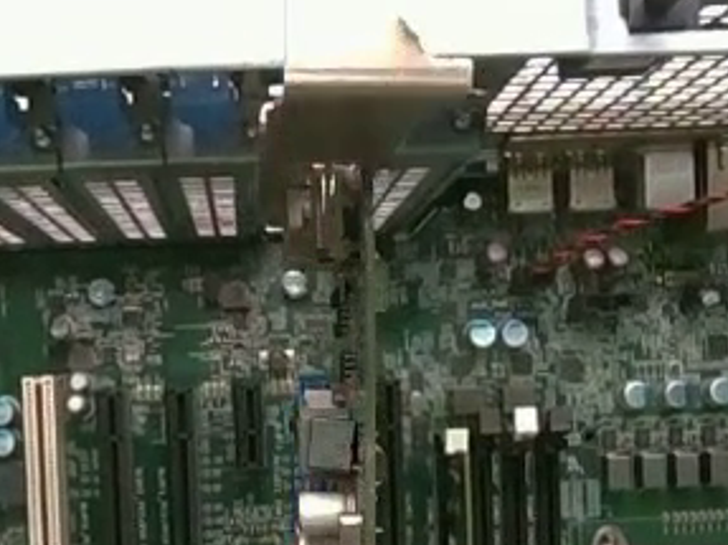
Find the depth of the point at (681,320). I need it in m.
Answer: Approximately 0.314 metres.
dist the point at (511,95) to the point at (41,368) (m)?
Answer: About 0.154 metres.
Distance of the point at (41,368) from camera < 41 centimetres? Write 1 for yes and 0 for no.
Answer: 1
